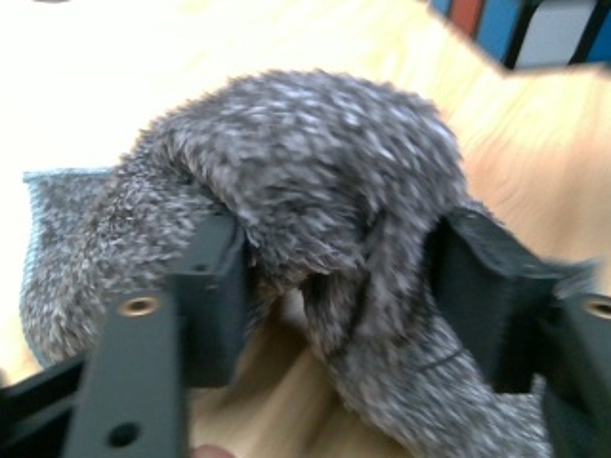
camera to the spot at pixel (377, 37) distance pls
Use centimeters. Digits only.
35.7

Measure the spot at pixel (121, 279) to the spot at pixel (296, 308), straight line. Use centimeters. Digits only.
8.4

Tell me the distance from the camera to the spot at pixel (231, 340). Use centimeters. Digits only.
8.1

